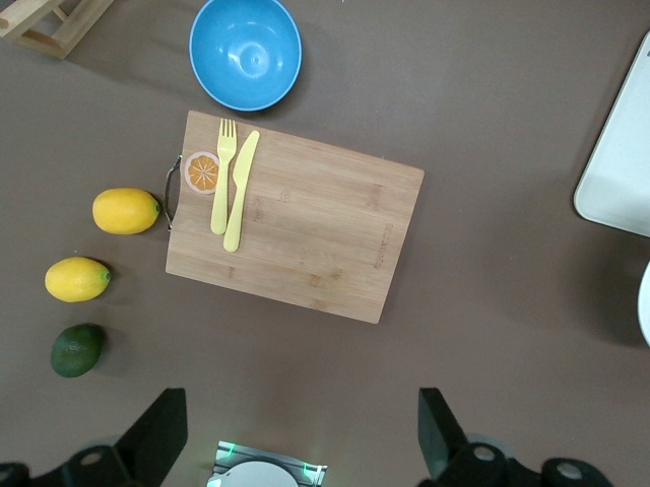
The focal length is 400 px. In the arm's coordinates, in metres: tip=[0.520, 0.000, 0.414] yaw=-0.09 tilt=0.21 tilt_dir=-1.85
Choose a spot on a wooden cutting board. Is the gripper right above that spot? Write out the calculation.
Wooden cutting board: at (328, 210)
Where the gripper would land: (332, 206)
Error right in the image ~ -0.006 m
Error up in the image ~ -0.006 m
Image right, in the arm's axes = (cos(yaw), sin(yaw)) = (cos(-0.09), sin(-0.09)) = (0.996, -0.090)
Image up, in the arm's axes = (-sin(yaw), cos(yaw)) = (0.090, 0.996)
Move = error right * image right + error up * image up = -0.006 * (0.996, -0.090) + (-0.006) * (0.090, 0.996) = (-0.007, -0.005) m
Target = tip + move = (0.520, 0.000) + (-0.007, -0.005) = (0.513, -0.005) m
Distance to move = sqrt((-0.007)**2 + (-0.005)**2) = 0.009 m
Lined up (within 0.02 m)? 0.009 < 0.02, so yes
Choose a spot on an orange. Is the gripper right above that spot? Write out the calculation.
Orange: at (201, 166)
Where the gripper would land: (332, 206)
Error right in the image ~ -0.179 m
Error up in the image ~ 0.060 m
Image right, in the arm's axes = (cos(yaw), sin(yaw)) = (cos(-0.09), sin(-0.09)) = (0.996, -0.090)
Image up, in the arm's axes = (-sin(yaw), cos(yaw)) = (0.090, 0.996)
Move = error right * image right + error up * image up = -0.179 * (0.996, -0.090) + 0.060 * (0.090, 0.996) = (-0.173, 0.076) m
Target = tip + move = (0.520, 0.000) + (-0.173, 0.076) = (0.347, 0.076) m
Distance to move = sqrt((-0.173)**2 + 0.076**2) = 0.189 m
Lined up (within 0.02 m)? 0.189 >= 0.02, so no
